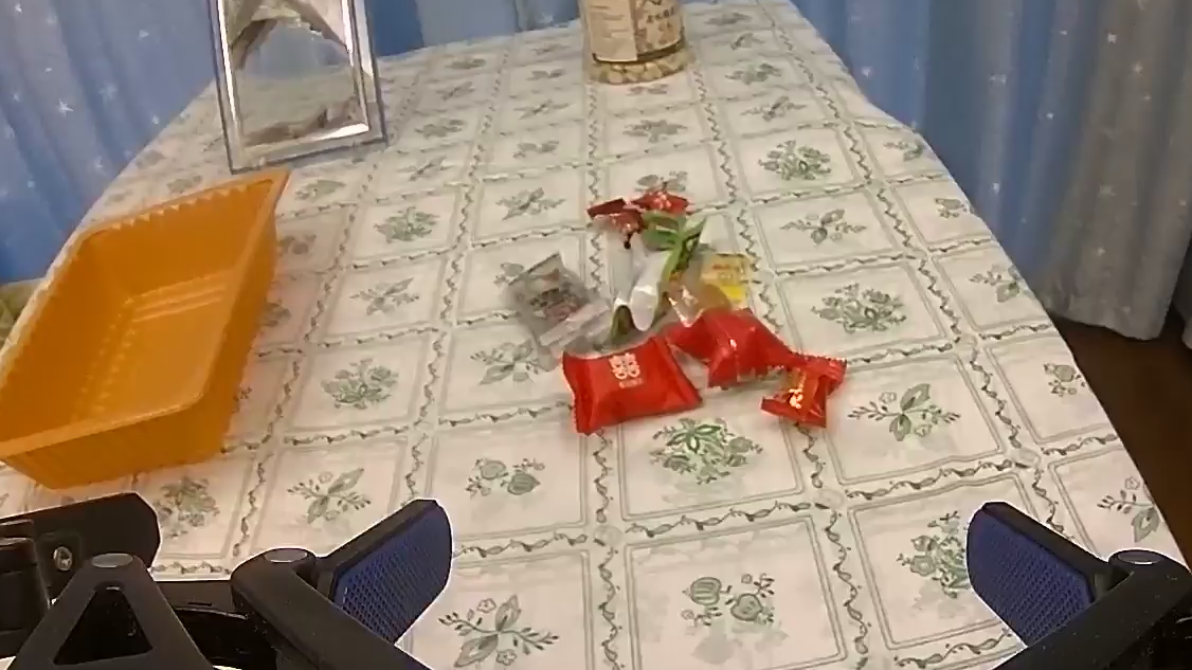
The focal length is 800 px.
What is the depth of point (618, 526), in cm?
35.5
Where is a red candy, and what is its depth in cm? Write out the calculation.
Pixel: (637, 381)
Edges: (573, 395), (682, 371)
Apparent size = √((682 - 573)² + (395 - 371)²) = 112 px
True size ≈ 5.9 cm
Depth = focal length × true size / apparent size = 800 × 5.9 / 112 = 42.1 cm
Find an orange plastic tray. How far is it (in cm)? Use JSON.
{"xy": [120, 377], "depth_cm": 47.0}
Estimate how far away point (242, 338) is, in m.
0.458
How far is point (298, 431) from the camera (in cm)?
41.8
